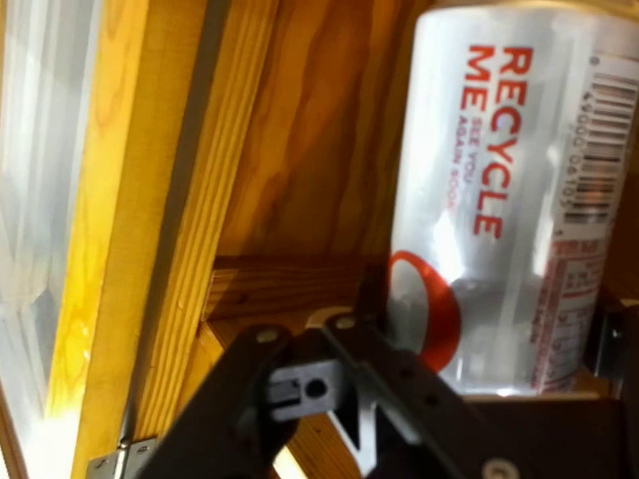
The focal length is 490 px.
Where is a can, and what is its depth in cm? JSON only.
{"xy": [530, 68], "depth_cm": 10.6}
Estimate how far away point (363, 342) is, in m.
0.11
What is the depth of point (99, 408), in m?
0.31
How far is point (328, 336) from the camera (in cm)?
12.1
